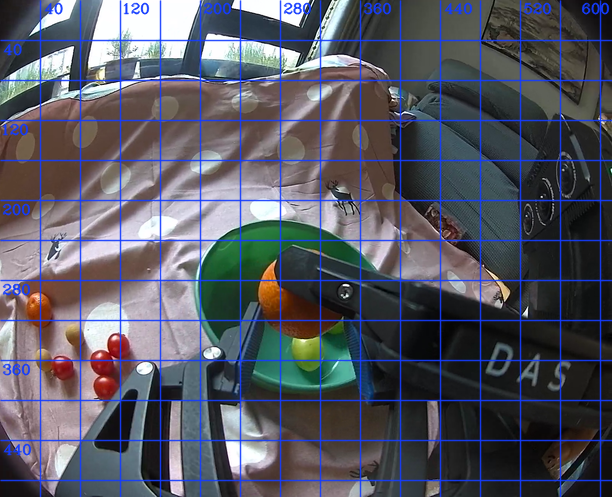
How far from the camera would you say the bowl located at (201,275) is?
20.0 centimeters
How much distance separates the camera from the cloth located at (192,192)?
39.8 centimeters
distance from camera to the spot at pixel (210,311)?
22.9 centimeters
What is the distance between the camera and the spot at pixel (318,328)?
10.5 centimeters
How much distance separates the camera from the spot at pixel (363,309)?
6.4 centimeters
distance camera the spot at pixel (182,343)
20.0 centimeters
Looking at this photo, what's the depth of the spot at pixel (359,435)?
19.1 centimeters
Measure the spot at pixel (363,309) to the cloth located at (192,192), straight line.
42.8 centimeters
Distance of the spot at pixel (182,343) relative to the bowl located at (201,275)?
7.5 centimeters
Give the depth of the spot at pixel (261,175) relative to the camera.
49.3 centimeters
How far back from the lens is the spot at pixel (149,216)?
32.7 centimeters
